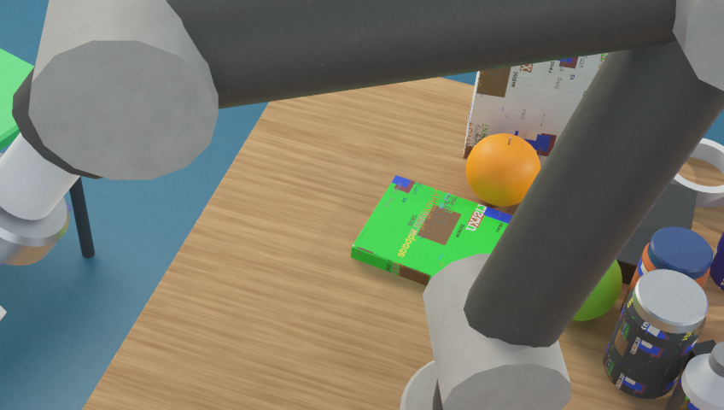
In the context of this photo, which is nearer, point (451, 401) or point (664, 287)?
point (451, 401)

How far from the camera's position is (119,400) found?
91.1 cm

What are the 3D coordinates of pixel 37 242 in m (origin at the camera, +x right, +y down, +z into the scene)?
(-0.209, 0.024, 0.640)

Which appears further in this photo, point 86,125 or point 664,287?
point 664,287

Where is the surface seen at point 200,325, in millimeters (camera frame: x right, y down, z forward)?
(-159, 118, 977)

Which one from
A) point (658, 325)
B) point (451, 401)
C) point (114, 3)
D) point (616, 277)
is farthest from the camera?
point (616, 277)

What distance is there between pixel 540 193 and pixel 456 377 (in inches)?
6.48

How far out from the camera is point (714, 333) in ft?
3.33

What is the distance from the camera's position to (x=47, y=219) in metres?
0.66

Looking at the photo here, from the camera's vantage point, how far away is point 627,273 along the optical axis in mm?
1041

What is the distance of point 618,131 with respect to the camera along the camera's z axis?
2.030 feet

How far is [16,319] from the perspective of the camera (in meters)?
2.05

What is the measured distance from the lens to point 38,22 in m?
2.77

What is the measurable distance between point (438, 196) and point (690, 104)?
20.64 inches

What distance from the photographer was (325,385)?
938mm

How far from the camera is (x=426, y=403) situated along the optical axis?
89.0 centimetres

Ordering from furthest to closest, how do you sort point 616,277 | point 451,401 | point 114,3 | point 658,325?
point 616,277, point 658,325, point 451,401, point 114,3

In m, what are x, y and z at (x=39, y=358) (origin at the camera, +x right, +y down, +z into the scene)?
(-0.646, 0.307, 1.990)

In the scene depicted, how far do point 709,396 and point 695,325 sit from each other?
6.3 cm

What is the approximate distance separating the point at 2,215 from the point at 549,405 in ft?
1.43

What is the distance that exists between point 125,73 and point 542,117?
0.67 meters

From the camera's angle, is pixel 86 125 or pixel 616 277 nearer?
pixel 86 125

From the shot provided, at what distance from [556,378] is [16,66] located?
146.1 centimetres
